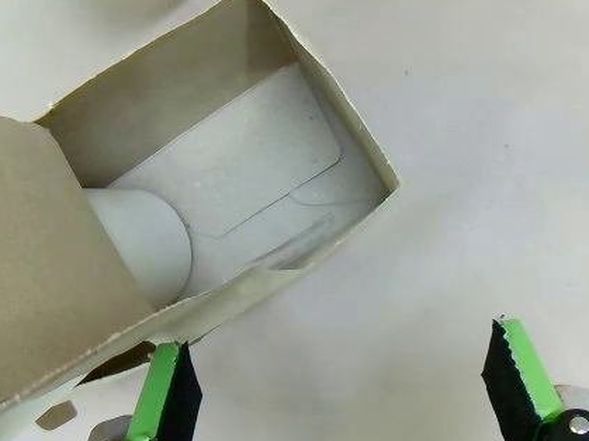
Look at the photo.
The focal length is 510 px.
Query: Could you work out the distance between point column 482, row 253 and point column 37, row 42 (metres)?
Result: 0.287 meters
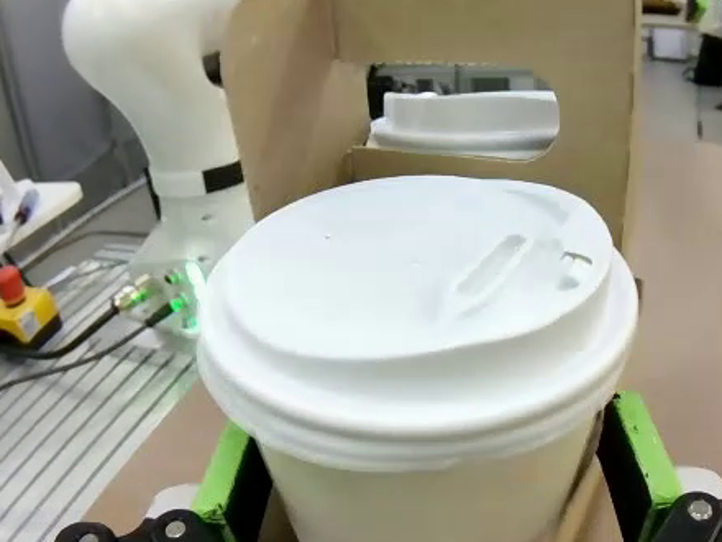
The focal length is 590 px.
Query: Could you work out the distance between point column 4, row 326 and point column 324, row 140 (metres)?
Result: 0.665 meters
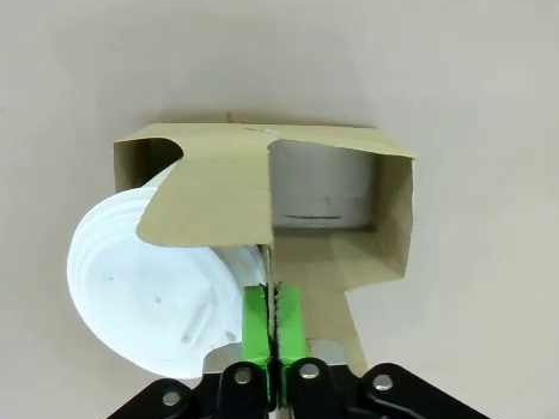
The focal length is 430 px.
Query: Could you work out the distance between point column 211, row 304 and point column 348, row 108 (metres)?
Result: 0.214 meters
